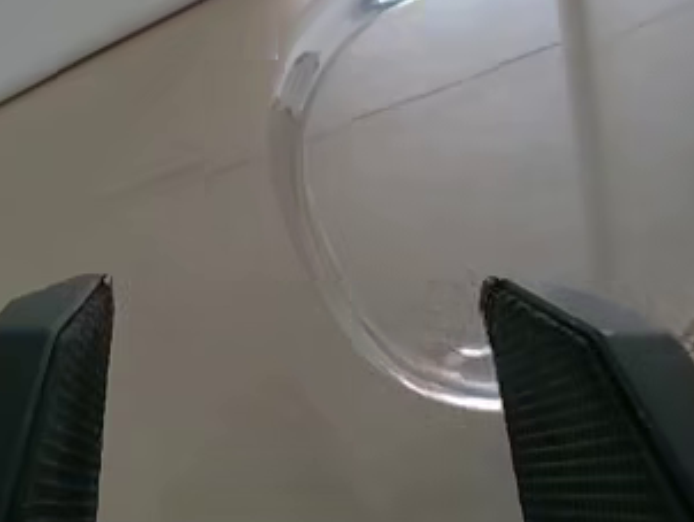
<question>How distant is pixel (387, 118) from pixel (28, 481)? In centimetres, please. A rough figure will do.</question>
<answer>19 centimetres</answer>
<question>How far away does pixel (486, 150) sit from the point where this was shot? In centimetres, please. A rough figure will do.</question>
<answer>21 centimetres</answer>
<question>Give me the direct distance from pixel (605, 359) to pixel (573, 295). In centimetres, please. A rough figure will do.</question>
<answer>2 centimetres</answer>
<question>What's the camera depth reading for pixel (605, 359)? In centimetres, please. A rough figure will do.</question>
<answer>8 centimetres</answer>
